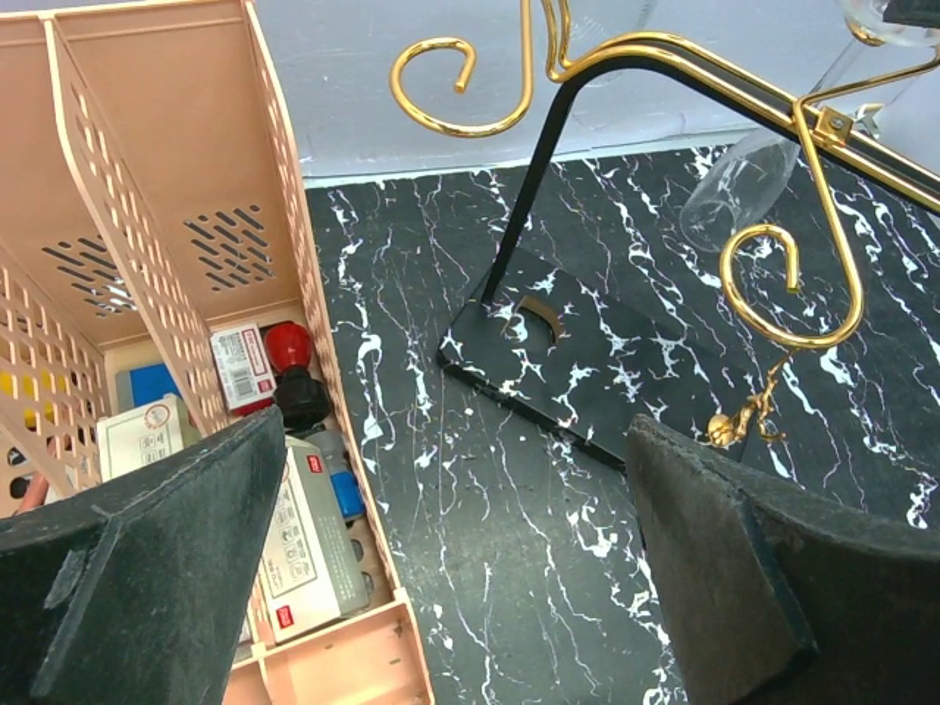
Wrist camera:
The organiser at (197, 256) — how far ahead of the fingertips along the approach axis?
8.6 inches

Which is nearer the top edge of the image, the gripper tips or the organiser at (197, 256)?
the organiser at (197, 256)

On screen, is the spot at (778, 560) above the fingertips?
no

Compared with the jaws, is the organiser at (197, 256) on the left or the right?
left

